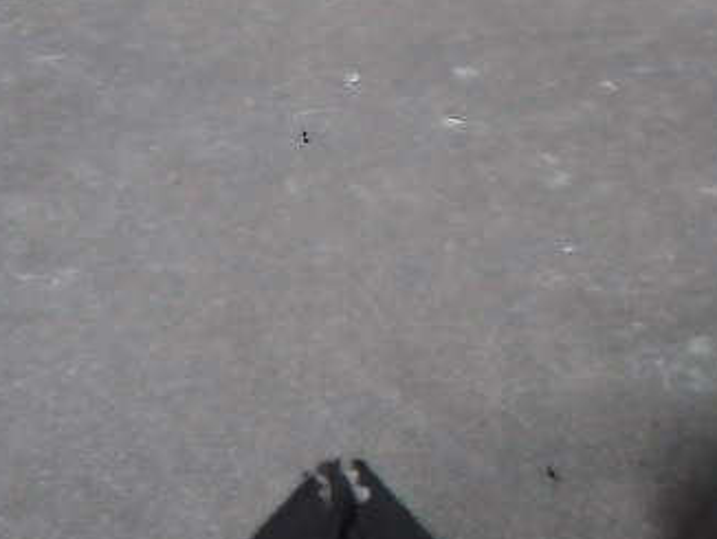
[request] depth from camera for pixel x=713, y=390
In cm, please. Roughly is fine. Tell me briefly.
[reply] Relative to the camera, pixel x=713, y=390 sits at a depth of 34 cm.
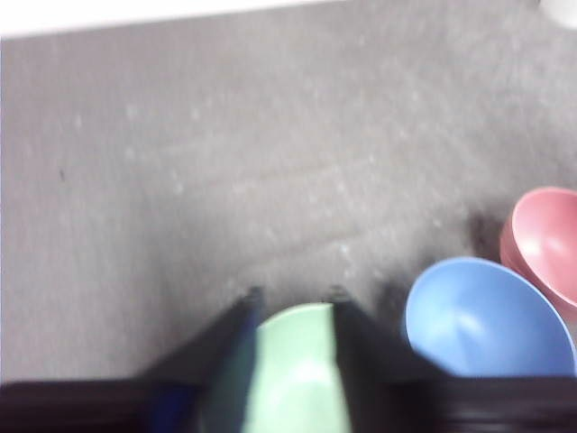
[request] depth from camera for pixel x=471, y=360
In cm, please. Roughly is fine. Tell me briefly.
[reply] Relative to the camera, pixel x=471, y=360 sits at a depth of 40 cm.
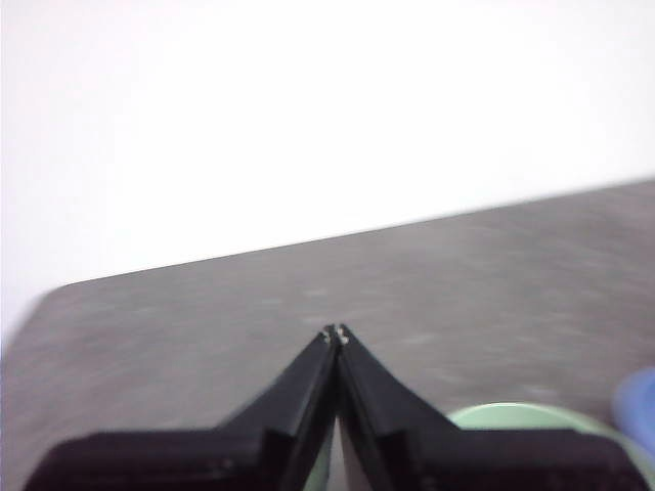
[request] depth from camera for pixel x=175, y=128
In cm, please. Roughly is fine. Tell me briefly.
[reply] Relative to the camera, pixel x=175, y=128 sits at a depth of 74 cm.
